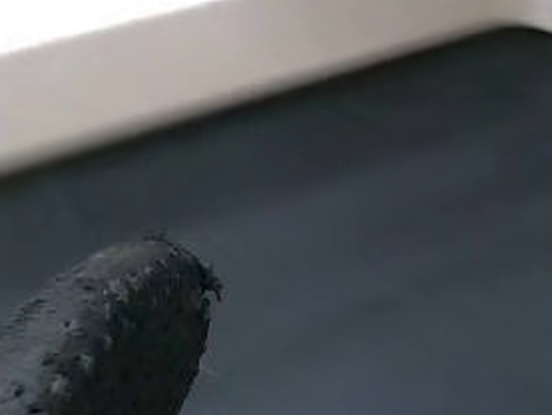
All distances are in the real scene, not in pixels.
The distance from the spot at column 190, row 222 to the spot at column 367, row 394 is 7.2 cm.
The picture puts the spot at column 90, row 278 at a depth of 8.3 cm.
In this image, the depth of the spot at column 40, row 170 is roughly 25.1 cm.
